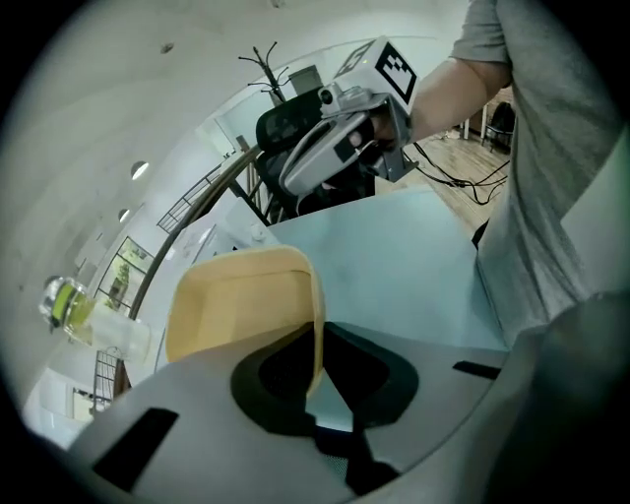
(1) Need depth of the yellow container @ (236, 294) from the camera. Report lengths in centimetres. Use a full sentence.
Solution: In this image, the depth of the yellow container @ (236, 294) is roughly 14.8 centimetres.
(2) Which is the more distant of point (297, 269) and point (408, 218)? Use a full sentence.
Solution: Seen from the camera, of point (297, 269) and point (408, 218) the further one is point (408, 218).
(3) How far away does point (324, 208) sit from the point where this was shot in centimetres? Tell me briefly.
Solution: In camera coordinates, point (324, 208) has a depth of 67.2 centimetres.
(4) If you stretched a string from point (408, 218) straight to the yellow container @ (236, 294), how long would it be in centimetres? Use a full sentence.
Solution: The direct distance between point (408, 218) and the yellow container @ (236, 294) works out to 47.1 centimetres.
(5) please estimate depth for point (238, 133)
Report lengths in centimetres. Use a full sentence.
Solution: In this image, the depth of point (238, 133) is roughly 328.1 centimetres.
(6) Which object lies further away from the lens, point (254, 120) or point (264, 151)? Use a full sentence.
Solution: In terms of distance to the camera, between point (254, 120) and point (264, 151) the larger belongs to point (254, 120).
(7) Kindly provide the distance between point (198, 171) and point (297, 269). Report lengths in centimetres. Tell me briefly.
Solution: From point (198, 171) to point (297, 269) it is 527.7 centimetres.
